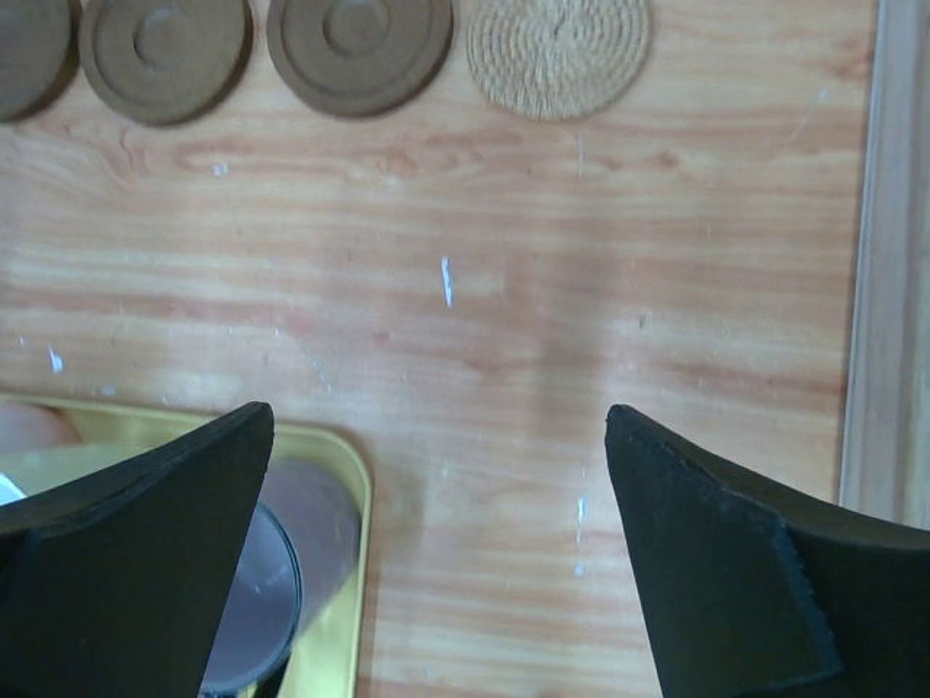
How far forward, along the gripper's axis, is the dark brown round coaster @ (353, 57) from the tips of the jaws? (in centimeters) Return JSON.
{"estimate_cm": 25.1}
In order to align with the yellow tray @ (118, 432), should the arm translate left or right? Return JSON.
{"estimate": "left"}
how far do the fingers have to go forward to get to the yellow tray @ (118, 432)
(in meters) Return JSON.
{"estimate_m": 0.098}
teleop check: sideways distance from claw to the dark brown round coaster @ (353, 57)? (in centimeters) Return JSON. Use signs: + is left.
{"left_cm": 5.5}
